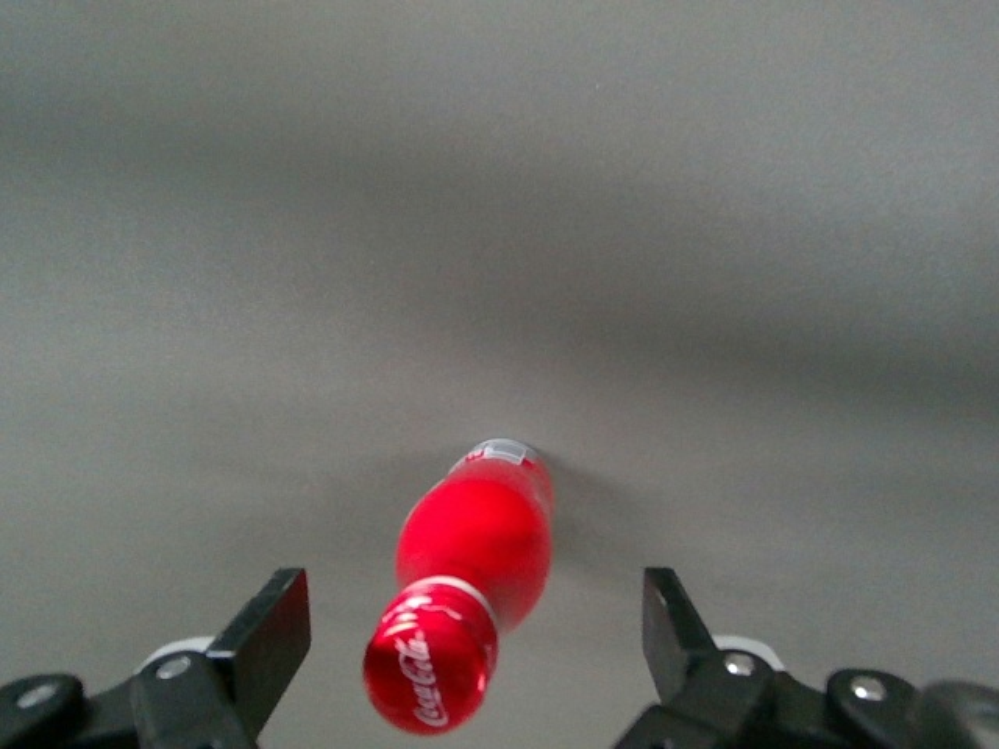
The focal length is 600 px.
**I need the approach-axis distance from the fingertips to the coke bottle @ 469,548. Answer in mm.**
7 millimetres

